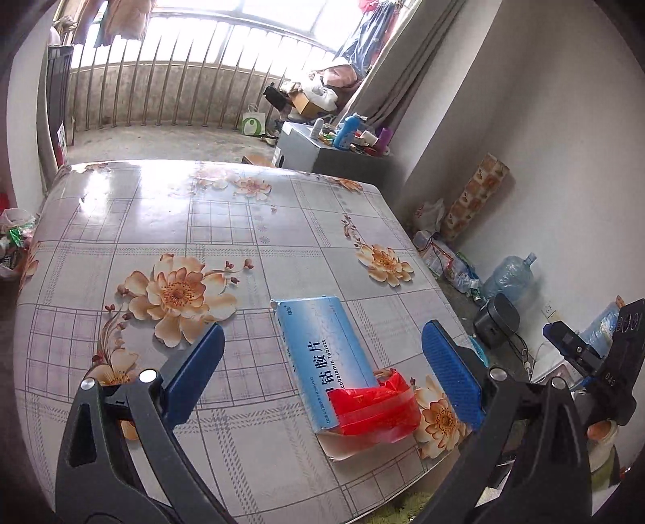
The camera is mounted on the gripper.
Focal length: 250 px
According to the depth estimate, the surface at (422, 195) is 157.3 centimeters from the camera.
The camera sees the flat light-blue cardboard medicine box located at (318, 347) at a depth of 22.0 centimeters.
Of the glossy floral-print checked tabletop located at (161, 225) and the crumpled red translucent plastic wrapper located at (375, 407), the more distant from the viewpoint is the glossy floral-print checked tabletop.
